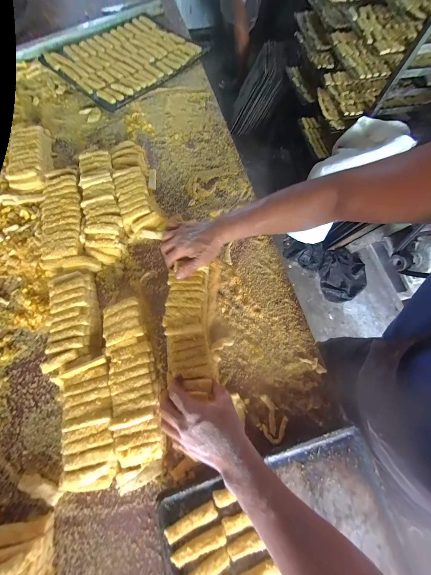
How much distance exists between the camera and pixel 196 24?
6.148ft

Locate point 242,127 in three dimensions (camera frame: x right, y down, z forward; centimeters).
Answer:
(23.0, -134.3, 179.2)

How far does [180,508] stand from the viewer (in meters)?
0.314

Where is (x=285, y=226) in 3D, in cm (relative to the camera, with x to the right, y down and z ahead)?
(12.9, -11.2, 39.4)

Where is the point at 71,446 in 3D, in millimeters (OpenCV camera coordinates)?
(-220, 243, 327)

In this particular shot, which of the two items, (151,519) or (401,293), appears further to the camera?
(401,293)

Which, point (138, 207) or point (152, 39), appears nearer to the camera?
point (138, 207)

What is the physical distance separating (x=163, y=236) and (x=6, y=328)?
0.358 metres

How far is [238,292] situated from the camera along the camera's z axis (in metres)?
0.465

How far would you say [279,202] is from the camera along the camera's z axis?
37.9 centimetres

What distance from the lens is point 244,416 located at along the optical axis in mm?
382

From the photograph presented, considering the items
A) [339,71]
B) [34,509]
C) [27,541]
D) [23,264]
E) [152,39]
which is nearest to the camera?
[27,541]

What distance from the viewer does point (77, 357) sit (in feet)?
1.220

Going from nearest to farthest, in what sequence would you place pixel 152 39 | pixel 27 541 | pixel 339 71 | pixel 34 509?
pixel 27 541, pixel 34 509, pixel 152 39, pixel 339 71

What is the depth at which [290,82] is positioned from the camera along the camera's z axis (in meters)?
1.311

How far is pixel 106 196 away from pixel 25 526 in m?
0.580

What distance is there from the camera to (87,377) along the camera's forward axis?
0.360 meters

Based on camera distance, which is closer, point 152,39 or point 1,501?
point 1,501

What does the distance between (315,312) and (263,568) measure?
1139 mm

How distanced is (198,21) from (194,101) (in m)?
2.091

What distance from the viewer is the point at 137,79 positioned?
68.1cm

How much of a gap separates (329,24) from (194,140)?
96.4 centimetres

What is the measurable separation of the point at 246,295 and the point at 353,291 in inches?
46.06
